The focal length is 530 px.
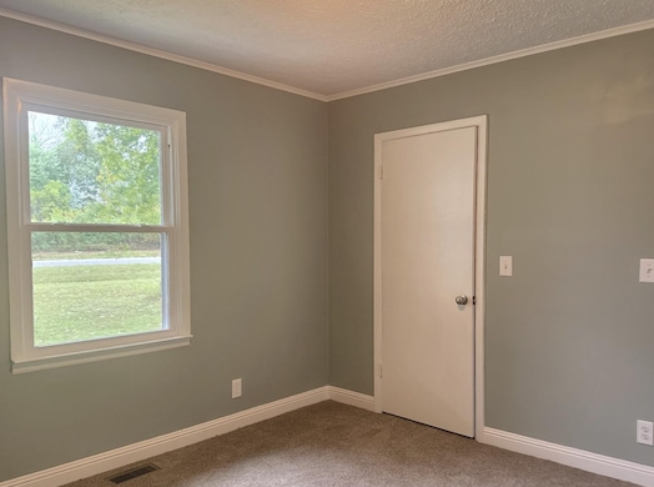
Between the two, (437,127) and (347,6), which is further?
(437,127)

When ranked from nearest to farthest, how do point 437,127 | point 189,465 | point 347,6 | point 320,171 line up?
point 347,6, point 189,465, point 437,127, point 320,171

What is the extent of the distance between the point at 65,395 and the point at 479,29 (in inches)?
112

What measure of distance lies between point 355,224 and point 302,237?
41cm

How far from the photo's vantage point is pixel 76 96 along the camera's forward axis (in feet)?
9.03

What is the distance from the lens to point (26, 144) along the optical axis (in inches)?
102

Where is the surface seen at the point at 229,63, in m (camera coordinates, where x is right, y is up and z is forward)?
(-0.60, 1.10, 3.29)

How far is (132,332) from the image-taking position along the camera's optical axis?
301 cm

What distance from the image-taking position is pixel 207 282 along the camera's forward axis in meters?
3.34

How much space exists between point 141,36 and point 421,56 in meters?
1.57

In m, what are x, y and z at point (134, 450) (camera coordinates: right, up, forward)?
(-1.09, -1.17, 2.96)

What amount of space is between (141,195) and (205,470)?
62.3 inches

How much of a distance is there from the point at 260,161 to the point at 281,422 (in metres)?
1.80

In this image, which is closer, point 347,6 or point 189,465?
point 347,6

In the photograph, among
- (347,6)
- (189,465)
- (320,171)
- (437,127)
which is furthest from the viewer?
(320,171)

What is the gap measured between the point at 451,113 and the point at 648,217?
1318 mm

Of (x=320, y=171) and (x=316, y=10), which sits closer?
(x=316, y=10)

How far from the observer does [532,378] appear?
3065mm

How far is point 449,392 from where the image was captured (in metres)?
3.41

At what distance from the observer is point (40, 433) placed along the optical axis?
2616mm

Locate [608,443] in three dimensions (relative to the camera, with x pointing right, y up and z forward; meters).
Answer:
(1.51, -1.08, 2.79)

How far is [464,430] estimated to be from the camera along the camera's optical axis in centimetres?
333

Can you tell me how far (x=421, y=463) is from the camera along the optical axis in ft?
9.67
